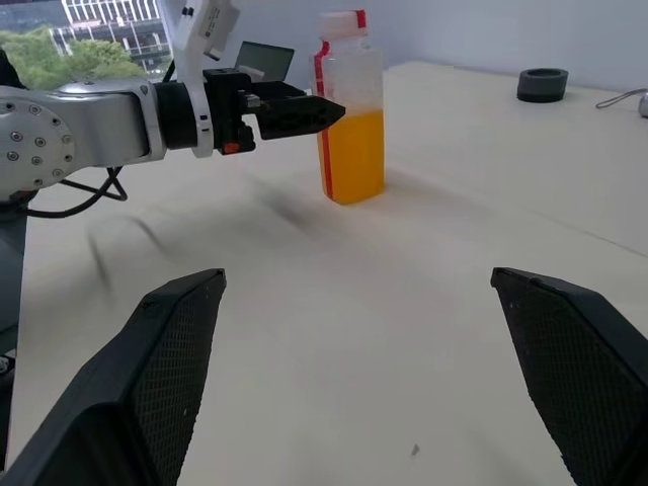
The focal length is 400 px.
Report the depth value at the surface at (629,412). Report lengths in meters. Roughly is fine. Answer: 0.06 m.
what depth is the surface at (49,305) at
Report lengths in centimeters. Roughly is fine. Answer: 30 cm.
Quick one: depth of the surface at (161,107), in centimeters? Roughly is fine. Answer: 29 cm.
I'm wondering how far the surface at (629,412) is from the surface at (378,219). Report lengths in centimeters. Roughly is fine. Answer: 30 cm.
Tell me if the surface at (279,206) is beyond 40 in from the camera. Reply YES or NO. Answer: NO.
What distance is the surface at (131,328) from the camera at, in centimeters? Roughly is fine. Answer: 7 cm.
